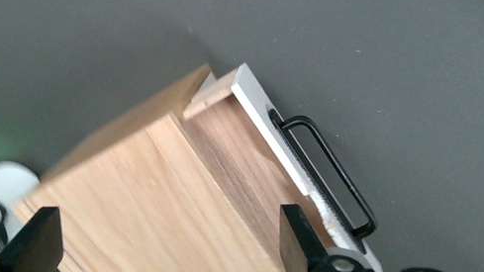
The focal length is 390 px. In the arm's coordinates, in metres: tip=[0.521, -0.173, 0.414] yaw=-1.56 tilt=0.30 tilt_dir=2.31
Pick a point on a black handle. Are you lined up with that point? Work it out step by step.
Black handle: at (284, 126)
Where the gripper would land: (238, 83)
Offset right in the picture ≈ 0.047 m
Offset up in the picture ≈ -0.054 m
Picture right, in the arm's axes = (cos(yaw), sin(yaw)) = (cos(-1.56), sin(-1.56)) = (0.011, -1.000)
Picture up, in the arm's axes = (-sin(yaw), cos(yaw)) = (1.000, 0.011)
Move = offset right × picture right + offset up × picture up = 0.047 × (0.011, -1.000) + (-0.054) × (1.000, 0.011) = (-0.053, -0.048) m
Goal = tip + move = (0.521, -0.173) + (-0.053, -0.048) = (0.468, -0.221) m
Length of the move = √((-0.053)² + (-0.048)²) = 0.072 m
Lined up (within 0.02 m)? 0.072 ≥ 0.02, so no
